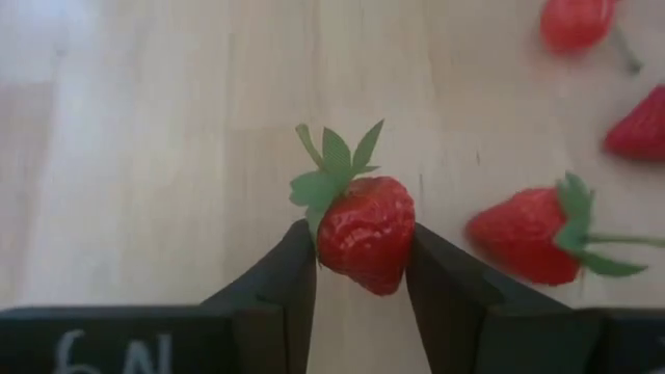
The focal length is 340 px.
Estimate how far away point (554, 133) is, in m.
0.133
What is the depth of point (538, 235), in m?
0.106
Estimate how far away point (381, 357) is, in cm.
12.2
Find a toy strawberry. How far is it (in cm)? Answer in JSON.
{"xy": [530, 233], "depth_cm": 10.8}
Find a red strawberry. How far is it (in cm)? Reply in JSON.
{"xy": [366, 229], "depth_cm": 8.9}
